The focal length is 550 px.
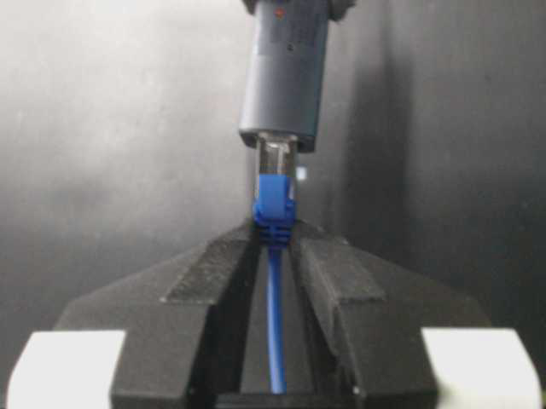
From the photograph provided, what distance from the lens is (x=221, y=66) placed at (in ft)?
0.845

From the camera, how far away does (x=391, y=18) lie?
0.839 feet

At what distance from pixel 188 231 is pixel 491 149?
0.134 m

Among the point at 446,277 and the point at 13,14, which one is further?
the point at 13,14

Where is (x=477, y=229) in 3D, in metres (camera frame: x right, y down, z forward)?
(0.085, 0.007, 0.227)

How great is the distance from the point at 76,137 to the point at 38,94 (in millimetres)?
31

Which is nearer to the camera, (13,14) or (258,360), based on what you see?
(258,360)

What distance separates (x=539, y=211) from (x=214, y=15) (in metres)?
0.171

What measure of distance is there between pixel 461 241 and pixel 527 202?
33 mm

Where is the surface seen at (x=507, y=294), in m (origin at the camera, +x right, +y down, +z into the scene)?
(0.094, 0.033, 0.219)

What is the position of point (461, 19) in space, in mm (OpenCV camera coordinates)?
(88, -88, 253)

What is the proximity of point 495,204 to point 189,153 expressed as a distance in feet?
0.433

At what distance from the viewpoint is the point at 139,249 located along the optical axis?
0.770ft

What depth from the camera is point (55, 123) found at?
0.255 meters

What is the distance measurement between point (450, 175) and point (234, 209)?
0.093m

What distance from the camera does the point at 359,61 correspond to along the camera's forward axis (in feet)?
0.825

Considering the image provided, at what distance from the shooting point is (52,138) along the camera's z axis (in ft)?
0.830

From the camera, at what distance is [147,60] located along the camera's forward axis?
262 mm

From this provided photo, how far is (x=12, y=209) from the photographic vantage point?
244mm

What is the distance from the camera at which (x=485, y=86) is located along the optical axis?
0.244 metres
